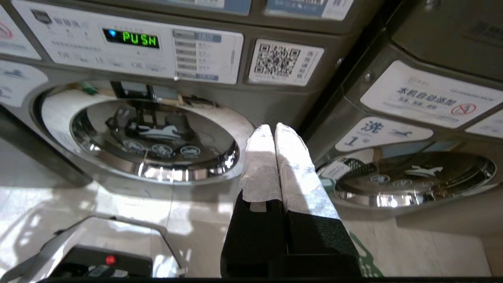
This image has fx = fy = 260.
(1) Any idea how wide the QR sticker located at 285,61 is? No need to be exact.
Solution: 10 centimeters.
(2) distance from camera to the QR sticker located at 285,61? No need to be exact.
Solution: 39 centimeters.
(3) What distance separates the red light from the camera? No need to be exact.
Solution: 82 centimeters.
